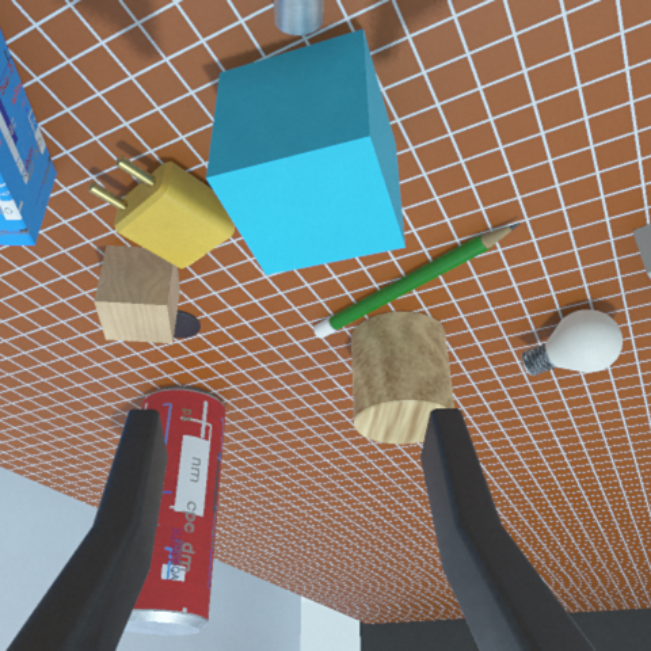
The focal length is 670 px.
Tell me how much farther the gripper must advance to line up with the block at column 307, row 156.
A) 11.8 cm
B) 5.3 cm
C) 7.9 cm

C

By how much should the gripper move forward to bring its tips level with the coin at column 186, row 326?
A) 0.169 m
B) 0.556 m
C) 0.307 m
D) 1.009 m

A

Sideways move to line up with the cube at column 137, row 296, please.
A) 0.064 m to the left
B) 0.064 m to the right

A

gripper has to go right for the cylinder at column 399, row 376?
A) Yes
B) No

A

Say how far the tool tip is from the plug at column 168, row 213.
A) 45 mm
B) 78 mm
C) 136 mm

C

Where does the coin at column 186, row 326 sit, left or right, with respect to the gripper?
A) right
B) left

B

